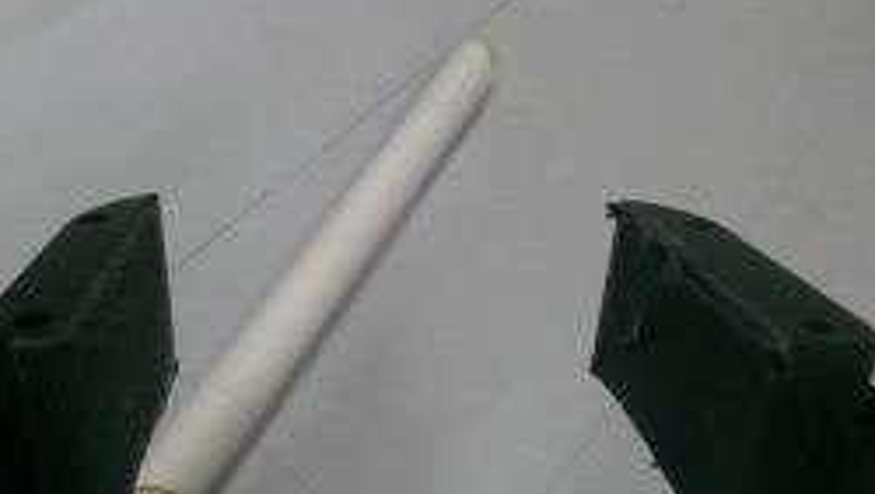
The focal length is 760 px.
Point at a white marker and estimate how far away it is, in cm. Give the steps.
Location: (330, 275)
Endpoints: (292, 268), (337, 301)
Size in the image = √((337 − 292)² + (301 − 268)²) = 56 px
True size ≈ 1.2 cm
Distance = focal length × true size ÷ size in the image = 760 × 1.2 ÷ 56 = 16.3 cm
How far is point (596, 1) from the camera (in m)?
0.23
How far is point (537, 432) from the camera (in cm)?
16.2
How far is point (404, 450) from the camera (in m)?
0.16
